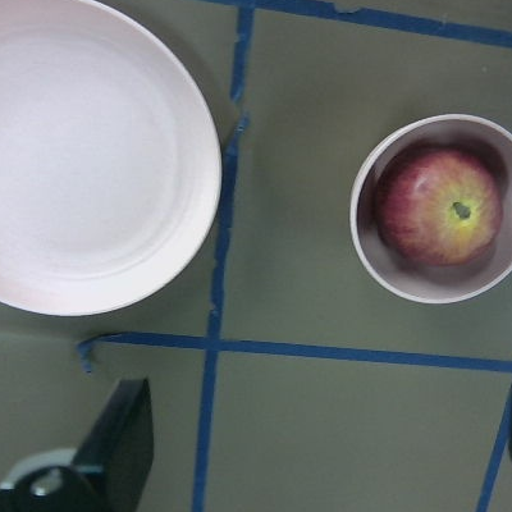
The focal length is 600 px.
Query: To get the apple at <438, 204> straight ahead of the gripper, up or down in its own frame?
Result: Move up.
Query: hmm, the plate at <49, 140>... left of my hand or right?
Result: Left!
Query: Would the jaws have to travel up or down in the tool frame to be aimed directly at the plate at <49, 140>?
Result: It's up in the gripper's frame.
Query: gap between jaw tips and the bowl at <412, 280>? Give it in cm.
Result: roughly 24.5 cm
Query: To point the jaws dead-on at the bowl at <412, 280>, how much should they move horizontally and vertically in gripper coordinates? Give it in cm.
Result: Shift 6.7 cm to the right and 3.2 cm down.
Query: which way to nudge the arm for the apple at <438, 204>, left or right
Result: Confirmed: right.
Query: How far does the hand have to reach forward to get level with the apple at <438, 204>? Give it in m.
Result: Around 0.204 m to go.
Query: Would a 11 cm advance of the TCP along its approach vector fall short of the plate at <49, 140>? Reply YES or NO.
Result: YES
